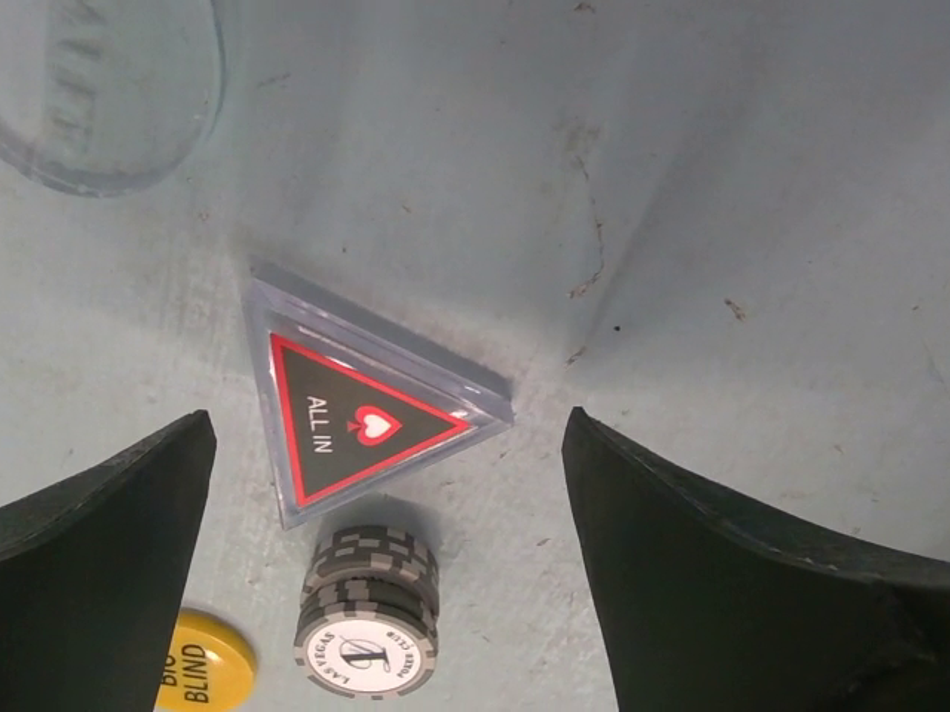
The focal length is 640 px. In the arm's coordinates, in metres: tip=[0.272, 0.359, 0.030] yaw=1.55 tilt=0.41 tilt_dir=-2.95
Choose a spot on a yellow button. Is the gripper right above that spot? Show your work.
Yellow button: at (210, 660)
Where the gripper would land: (389, 407)
Gap right in the picture ≈ -0.061 m
Gap up in the picture ≈ -0.108 m
Picture right, in the arm's axes = (cos(yaw), sin(yaw)) = (cos(1.55), sin(1.55)) = (0.021, 1.000)
Picture up, in the arm's axes = (-sin(yaw), cos(yaw)) = (-1.000, 0.021)
Move = gap right * picture right + gap up * picture up = -0.061 * (0.021, 1.000) + (-0.108) * (-1.000, 0.021) = (0.107, -0.063) m
New position = tip + move = (0.272, 0.359) + (0.107, -0.063) = (0.379, 0.296) m
Distance to move = sqrt(0.107^2 + (-0.063)^2) = 0.124 m
Lined up (within 0.02 m)? 0.124 >= 0.02, so no
